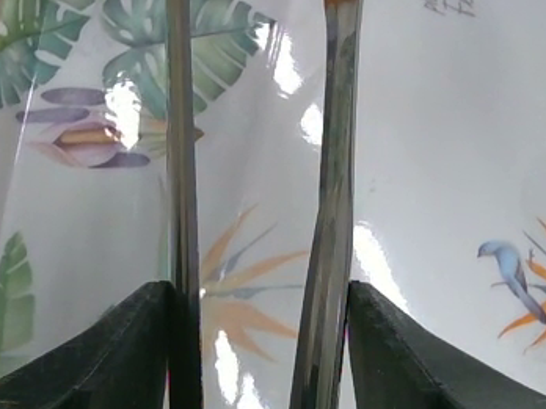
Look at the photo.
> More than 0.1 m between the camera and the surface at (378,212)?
Yes
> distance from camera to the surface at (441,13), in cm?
27.0 cm
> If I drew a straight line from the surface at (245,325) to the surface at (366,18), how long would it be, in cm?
13.5 cm
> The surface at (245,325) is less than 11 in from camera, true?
Yes
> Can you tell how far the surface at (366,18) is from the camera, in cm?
25.8 cm
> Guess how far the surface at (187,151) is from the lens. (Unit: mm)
223 mm
